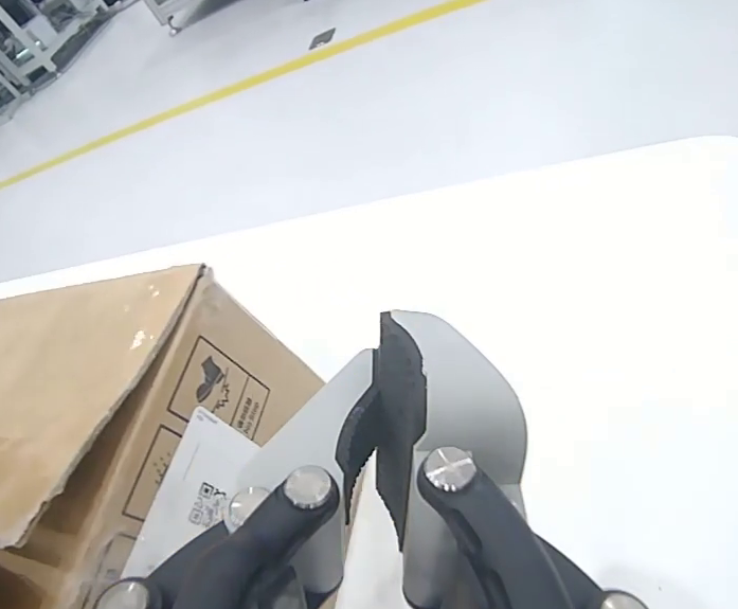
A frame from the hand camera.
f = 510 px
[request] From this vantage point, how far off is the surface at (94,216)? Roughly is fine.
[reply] 2.4 m
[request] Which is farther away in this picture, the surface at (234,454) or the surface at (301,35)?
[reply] the surface at (301,35)
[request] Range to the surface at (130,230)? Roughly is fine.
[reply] 2.1 m
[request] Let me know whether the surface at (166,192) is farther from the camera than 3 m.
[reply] no
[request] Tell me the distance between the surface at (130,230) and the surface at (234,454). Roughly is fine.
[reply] 2.1 m
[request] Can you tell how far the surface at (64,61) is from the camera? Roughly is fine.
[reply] 4.4 m
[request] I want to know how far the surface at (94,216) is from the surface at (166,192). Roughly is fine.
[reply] 0.5 m
